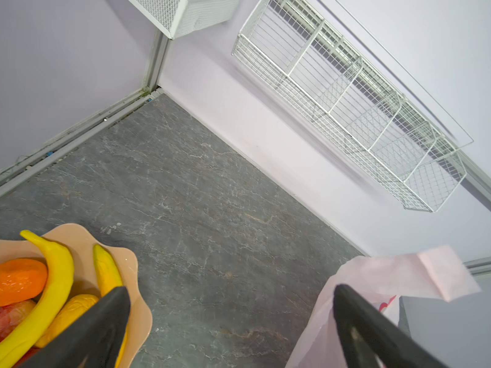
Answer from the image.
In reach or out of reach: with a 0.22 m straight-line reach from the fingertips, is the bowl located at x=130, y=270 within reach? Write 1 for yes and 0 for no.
0
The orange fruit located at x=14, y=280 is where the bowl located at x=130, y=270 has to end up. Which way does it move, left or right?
left
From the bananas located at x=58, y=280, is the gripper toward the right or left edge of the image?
right
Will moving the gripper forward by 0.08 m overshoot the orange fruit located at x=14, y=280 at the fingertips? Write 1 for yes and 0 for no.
0
